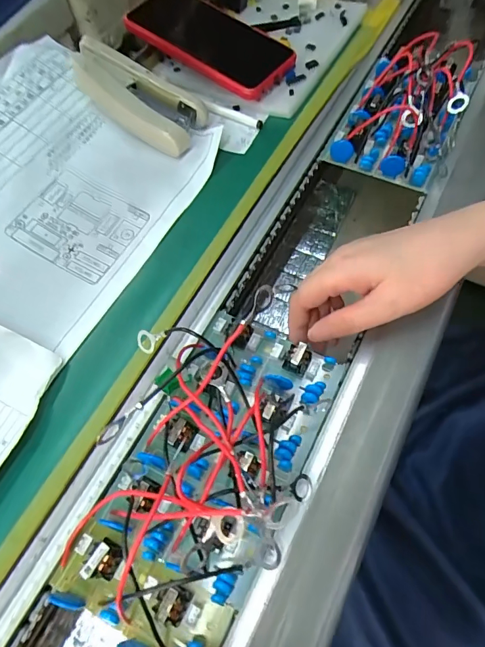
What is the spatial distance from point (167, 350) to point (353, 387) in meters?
0.13

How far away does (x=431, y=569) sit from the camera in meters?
0.34

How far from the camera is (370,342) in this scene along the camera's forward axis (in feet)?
0.94

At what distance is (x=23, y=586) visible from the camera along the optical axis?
23.0cm

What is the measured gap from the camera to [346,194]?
47.3cm

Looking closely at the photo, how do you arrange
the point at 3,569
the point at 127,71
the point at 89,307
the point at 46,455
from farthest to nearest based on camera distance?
the point at 127,71
the point at 89,307
the point at 46,455
the point at 3,569

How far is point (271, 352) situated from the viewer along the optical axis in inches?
11.33

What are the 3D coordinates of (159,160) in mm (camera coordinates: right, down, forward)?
(-74, -145, 365)

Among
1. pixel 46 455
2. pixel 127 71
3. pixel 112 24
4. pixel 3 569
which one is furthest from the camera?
pixel 112 24

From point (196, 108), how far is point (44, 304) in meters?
0.21

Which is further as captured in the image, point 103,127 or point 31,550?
point 103,127

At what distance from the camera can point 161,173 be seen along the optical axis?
1.176ft

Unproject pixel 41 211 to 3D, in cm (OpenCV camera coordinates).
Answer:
(-16.4, -9.1, 33.3)

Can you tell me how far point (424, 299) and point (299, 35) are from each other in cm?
32.9

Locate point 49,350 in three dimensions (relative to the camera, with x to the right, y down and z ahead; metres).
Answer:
(-0.134, 0.019, 0.284)

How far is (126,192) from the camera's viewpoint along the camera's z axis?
349mm

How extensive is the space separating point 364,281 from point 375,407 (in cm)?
8.0

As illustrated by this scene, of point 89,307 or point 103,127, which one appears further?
point 103,127

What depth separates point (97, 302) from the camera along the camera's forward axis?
12.00 inches

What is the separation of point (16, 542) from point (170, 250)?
21.6 centimetres

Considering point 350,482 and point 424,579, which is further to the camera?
point 424,579

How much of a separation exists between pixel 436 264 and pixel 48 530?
274 millimetres

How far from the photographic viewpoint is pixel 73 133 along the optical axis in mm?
355
